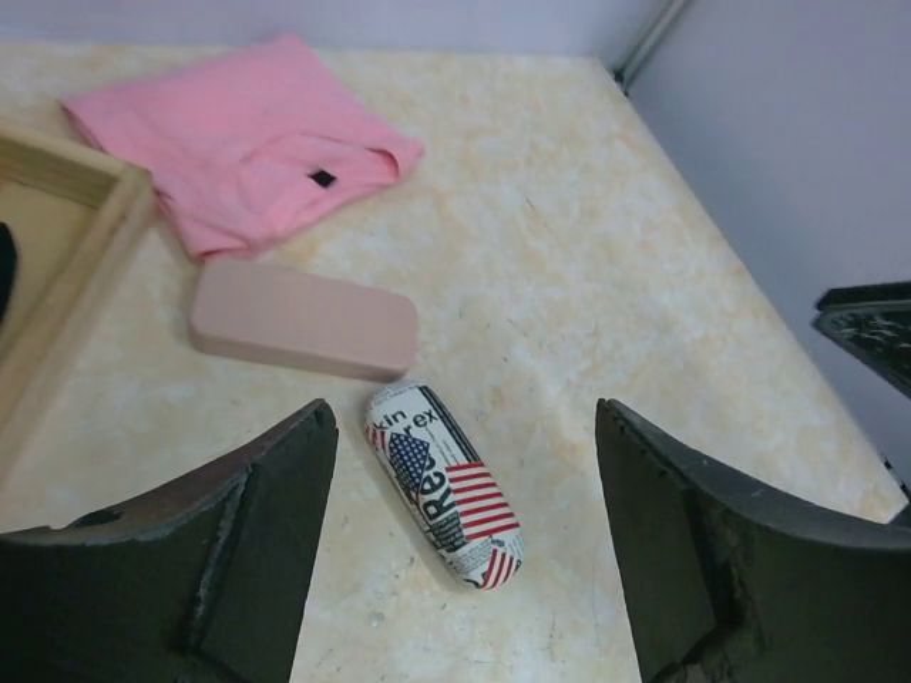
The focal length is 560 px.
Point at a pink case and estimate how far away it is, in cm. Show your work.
Location: (303, 319)
Edges: (190, 300), (417, 338)
Size in pixels = √((417 - 190)² + (338 - 300)²) = 230 px
Real size ≈ 16.5 cm
Distance from the camera = focal length × real size / size in pixels = 560 × 16.5 / 230 = 40.2 cm
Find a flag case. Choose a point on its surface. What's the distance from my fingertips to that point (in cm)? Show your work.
Where the fingertips would meet: pixel (466, 414), depth ≈ 14.9 cm
Flag case: pixel (443, 484), depth ≈ 37.9 cm
Forward = object depth - fingertip depth = 37.9 - 14.9 = 23.0 cm
Right of the fingertips ≈ -1.4 cm
Down from the fingertips ≈ 7.8 cm
Total distance = √(forward² + right² + down²) = √(23.0² + (-1.4)² + 7.8²) = 24.3 cm
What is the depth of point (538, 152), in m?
0.653
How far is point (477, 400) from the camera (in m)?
0.466
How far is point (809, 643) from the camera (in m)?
0.060
